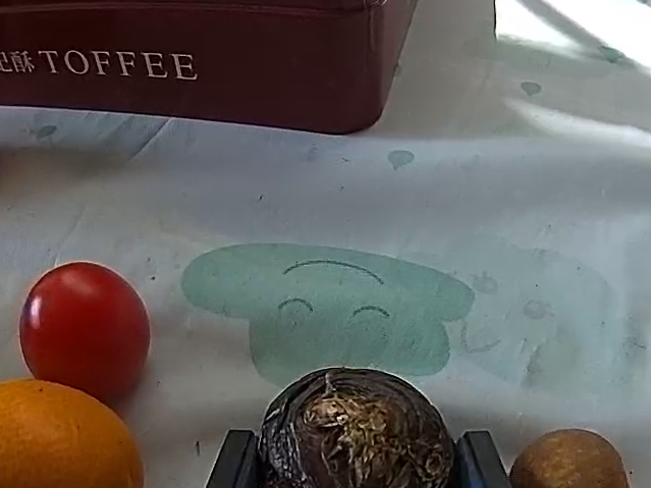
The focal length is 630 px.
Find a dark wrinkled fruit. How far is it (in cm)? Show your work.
Location: (351, 445)
Endpoints: (261, 463), (452, 463)
Size in pixels = 452 − 261 = 191 px
Real size ≈ 3.4 cm
Distance from the camera = focal length × real size / size in pixels = 630 × 3.4 / 191 = 11.2 cm
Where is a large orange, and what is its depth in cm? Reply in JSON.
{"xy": [46, 473], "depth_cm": 9.8}
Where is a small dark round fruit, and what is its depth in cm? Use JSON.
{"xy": [566, 469], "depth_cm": 10.6}
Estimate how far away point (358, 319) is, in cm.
15.2
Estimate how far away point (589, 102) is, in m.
0.207
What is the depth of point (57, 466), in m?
0.099
